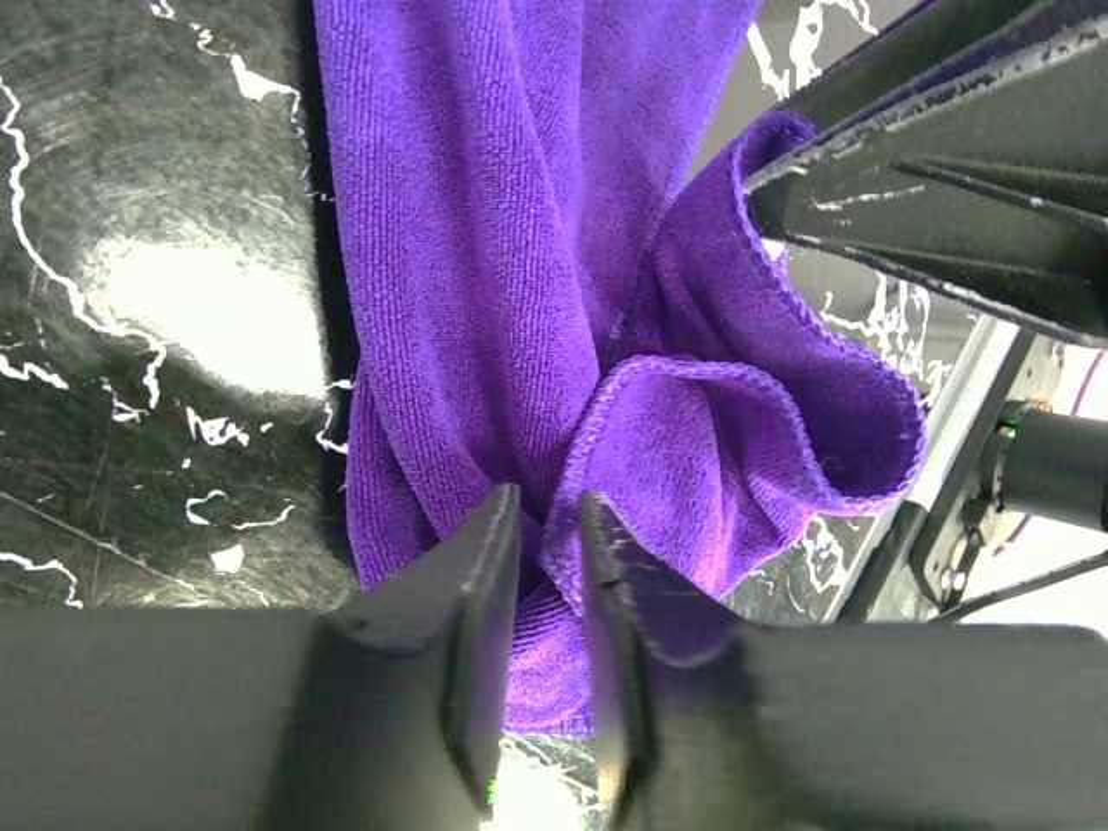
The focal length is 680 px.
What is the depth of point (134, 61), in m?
0.12
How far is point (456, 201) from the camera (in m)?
0.15
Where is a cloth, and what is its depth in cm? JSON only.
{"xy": [575, 328], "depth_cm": 15.9}
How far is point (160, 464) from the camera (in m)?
0.14
